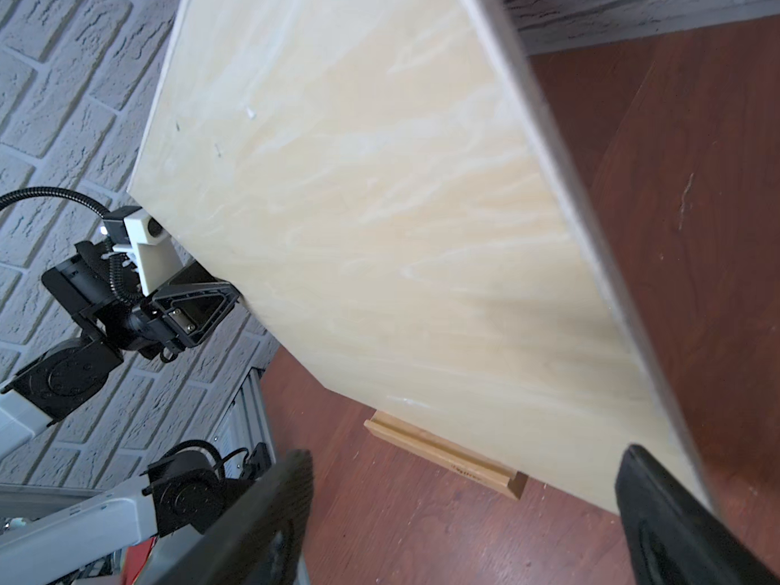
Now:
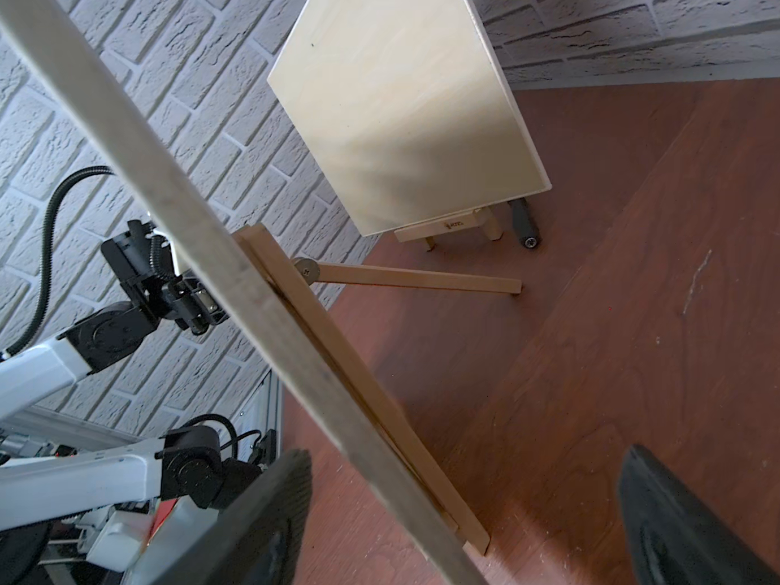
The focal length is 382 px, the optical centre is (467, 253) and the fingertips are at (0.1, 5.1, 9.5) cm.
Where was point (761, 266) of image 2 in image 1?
[738, 178]
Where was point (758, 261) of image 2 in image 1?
[735, 174]
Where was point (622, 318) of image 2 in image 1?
[624, 246]
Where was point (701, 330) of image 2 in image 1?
[698, 239]
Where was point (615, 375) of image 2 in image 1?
[629, 294]
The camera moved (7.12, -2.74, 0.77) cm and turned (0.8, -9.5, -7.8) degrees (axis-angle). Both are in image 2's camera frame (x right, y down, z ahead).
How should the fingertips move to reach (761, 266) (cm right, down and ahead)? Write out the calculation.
Match in image 1: (738, 178)
Lens distortion: small
Corrected for the turn = (738, 178) rotated by (-0.8, 9.5, 7.8) degrees = (855, 220)
Shift in x = 855 - 761 = 94 px
Pixels from centre = 855 - 467 = 388 px
Depth = (focal length * move right - pixels from centre * move ahead) / shift = (382 * 7.12 - 388 * 0.77) / 94 = (2719.84 - 298.76) / 94 = 2421.08 / 94 = 25.8 cm
Right of the camera = (x - centre x) * depth / focal length = (761 - 467) * 25.8 / 382 = 19.9 cm
Down from the camera = (y - centre y) * depth / focal length = (266 - 253) * 25.8 / 382 = 0.9 cm
From the fingertips = (right, down, depth) - fingertips = (19.9, 0.9, 25.8) - (0.1, 5.1, 9.5) = (19.8, -4.2, 16.3) cm
If I closed now, would that point be between the fingertips? no
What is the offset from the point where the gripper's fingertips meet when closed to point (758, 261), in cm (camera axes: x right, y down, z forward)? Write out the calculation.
Match in image 1: (735, 174)
Lens distortion: small
Corrected for the turn = (735, 174) rotated by (-0.8, 9.5, 7.8) degrees = (852, 215)
Shift in x = 852 - 758 = 94 px
Pixels from centre = 852 - 467 = 385 px
Depth = (focal length * move right - pixels from centre * move ahead) / shift = (382 * 7.12 - 385 * 0.77) / 94 = (2719.84 - 296.45) / 94 = 2423.39 / 94 = 25.8 cm
Right of the camera = (x - centre x) * depth / focal length = (758 - 467) * 25.8 / 382 = 19.7 cm
Down from the camera = (y - centre y) * depth / focal length = (261 - 253) * 25.8 / 382 = 0.5 cm
From the fingertips = (right, down, depth) - fingertips = (19.7, 0.5, 25.8) - (0.1, 5.1, 9.5) = (19.6, -4.6, 16.3) cm
If I closed now, would that point be between the fingertips? no
